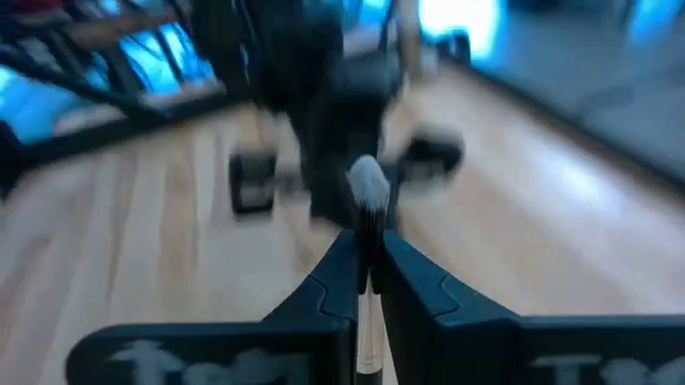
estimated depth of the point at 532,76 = 2231 millimetres
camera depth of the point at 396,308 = 81 millimetres
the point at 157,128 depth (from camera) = 587 millimetres
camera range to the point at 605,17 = 2731 millimetres
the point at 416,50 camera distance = 574 millimetres
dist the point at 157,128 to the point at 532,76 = 2343 millimetres
